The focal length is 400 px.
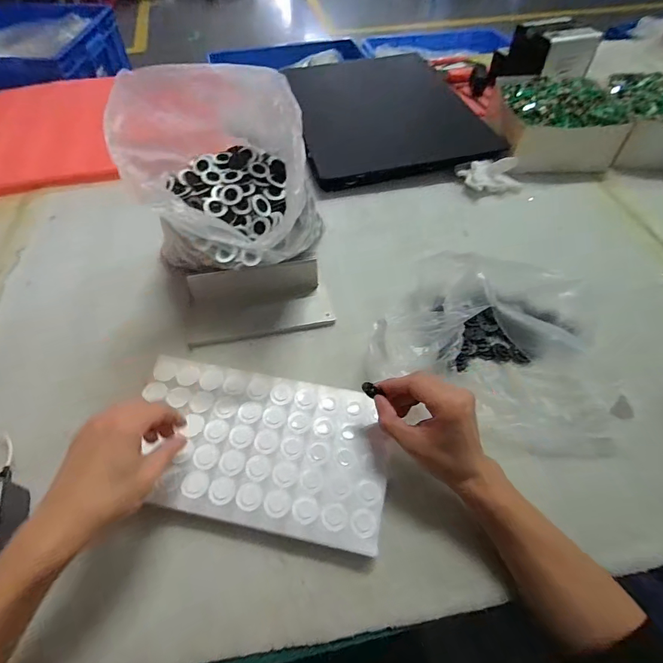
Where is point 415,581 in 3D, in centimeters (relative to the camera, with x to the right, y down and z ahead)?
(8.0, 23.8, 37.5)

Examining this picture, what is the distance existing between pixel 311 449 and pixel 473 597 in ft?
0.66

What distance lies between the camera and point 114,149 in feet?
1.13

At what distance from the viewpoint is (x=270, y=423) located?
1.435ft

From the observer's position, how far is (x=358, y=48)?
135.5 cm

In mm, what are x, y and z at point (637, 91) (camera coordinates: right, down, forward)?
(585, -459, 755)

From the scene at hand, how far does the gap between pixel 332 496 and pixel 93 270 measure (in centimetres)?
48.2

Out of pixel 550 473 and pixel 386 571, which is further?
pixel 550 473

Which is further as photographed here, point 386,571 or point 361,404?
point 361,404

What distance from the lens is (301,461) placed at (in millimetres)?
416

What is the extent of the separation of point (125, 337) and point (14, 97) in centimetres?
69.1

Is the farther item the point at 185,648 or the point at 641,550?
the point at 641,550

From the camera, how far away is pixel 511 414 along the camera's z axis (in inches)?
17.85

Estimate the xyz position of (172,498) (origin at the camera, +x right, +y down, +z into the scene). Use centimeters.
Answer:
(-15.8, 16.5, 39.2)

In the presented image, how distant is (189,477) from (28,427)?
0.658ft

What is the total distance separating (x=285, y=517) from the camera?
0.38 m

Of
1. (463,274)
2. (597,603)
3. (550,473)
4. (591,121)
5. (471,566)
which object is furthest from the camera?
(591,121)

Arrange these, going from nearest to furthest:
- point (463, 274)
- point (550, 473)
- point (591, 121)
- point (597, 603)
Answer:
point (597, 603), point (550, 473), point (463, 274), point (591, 121)

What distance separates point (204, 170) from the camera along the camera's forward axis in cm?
49.1

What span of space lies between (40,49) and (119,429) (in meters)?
1.35

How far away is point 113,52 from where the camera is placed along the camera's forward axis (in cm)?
114.1

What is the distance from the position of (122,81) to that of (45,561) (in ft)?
1.31

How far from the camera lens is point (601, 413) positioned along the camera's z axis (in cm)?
46.1
